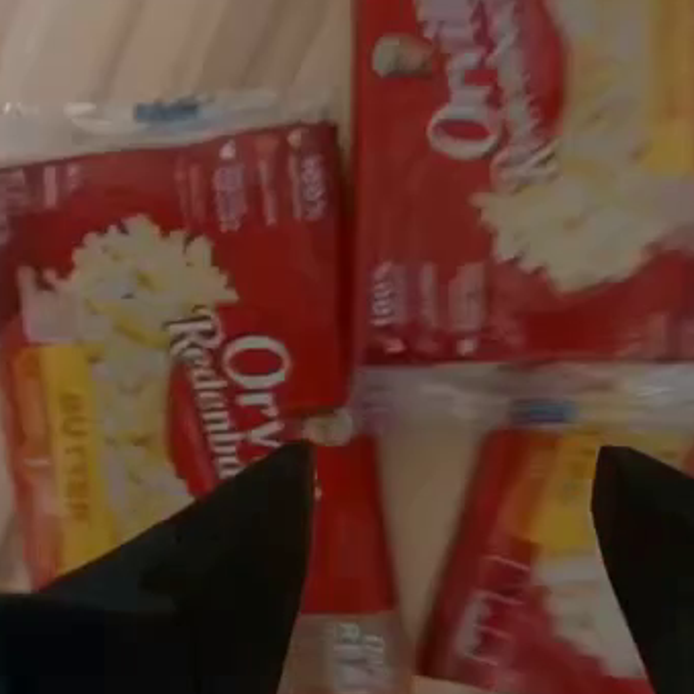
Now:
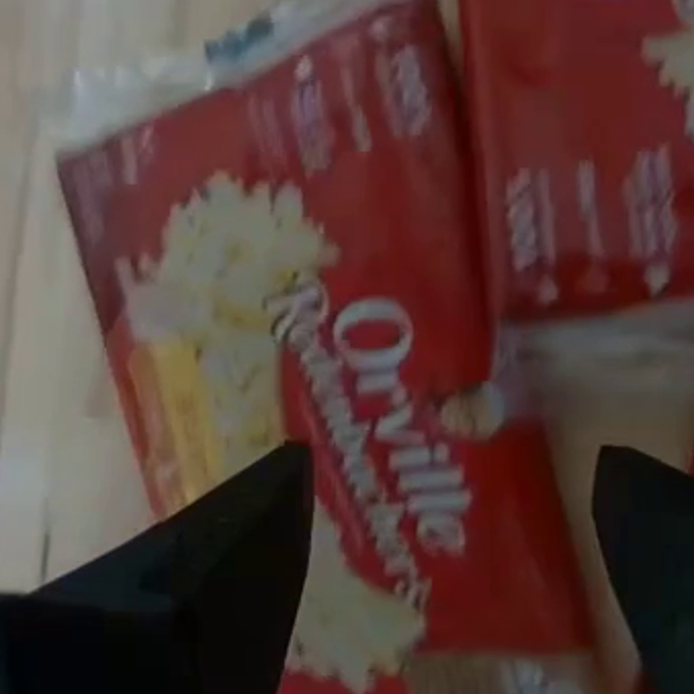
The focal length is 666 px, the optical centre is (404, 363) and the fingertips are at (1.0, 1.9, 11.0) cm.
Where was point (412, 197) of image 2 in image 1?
[303, 265]
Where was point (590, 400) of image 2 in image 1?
[412, 426]
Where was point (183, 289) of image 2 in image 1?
[87, 303]
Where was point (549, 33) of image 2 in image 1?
[414, 174]
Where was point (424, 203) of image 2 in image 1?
[311, 271]
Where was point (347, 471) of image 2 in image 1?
[219, 468]
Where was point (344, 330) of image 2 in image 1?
[233, 356]
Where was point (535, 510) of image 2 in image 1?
[366, 504]
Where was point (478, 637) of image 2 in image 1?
[311, 602]
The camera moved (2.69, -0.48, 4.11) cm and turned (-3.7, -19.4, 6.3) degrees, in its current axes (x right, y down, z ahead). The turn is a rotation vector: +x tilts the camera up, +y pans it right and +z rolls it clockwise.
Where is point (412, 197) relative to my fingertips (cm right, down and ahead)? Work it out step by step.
Same point in image 1: (303, 265)
Lens distortion: small
Without the rotation = (303, 265) rotated by (3.7, 19.4, -6.3) degrees = (518, 219)
Shift in x = 518 − 412 = 106 px
Pixels from centre = 518 − 404 = 114 px
Depth = (focal length × move right − pixels from centre × move ahead) ÷ shift = (666 × 2.69 − 114 × 4.11) ÷ 106 = (1791.54 − 468.54) ÷ 106 = 1323 ÷ 106 = 12.5 cm
Right of the camera = (x − centre x) × depth ÷ focal length = (412 − 404) × 12.5 ÷ 666 = 0.2 cm
Down from the camera = (y − centre y) × depth ÷ focal length = (197 − 363) × 12.5 ÷ 666 = -3.1 cm
From the fingertips = (right, down, depth) − fingertips = (0.2, -3.1, 12.5) − (1.0, 1.9, 11.0) = (-0.8, -5.0, 1.5) cm
Between the fingers? no
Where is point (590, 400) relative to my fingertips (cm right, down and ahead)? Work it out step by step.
Same point in image 1: (412, 426)
Lens distortion: small
Without the rotation = (412, 426) rotated by (3.7, 19.4, -6.3) degrees = (652, 371)
Shift in x = 652 − 590 = 62 px
Pixels from centre = 652 − 404 = 248 px
Depth = (focal length × move right − pixels from centre × move ahead) ÷ shift = (666 × 2.69 − 248 × 4.11) ÷ 62 = (1791.54 − 1019.28) ÷ 62 = 772.26 ÷ 62 = 12.5 cm
Right of the camera = (x − centre x) × depth ÷ focal length = (590 − 404) × 12.5 ÷ 666 = 3.5 cm
Down from the camera = (y − centre y) × depth ÷ focal length = (400 − 363) × 12.5 ÷ 666 = 0.7 cm
From the fingertips = (right, down, depth) − fingertips = (3.5, 0.7, 12.5) − (1.0, 1.9, 11.0) = (2.5, -1.2, 1.5) cm
Between the fingers? no
